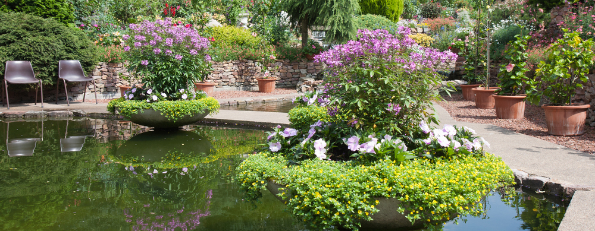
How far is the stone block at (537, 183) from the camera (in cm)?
334.6
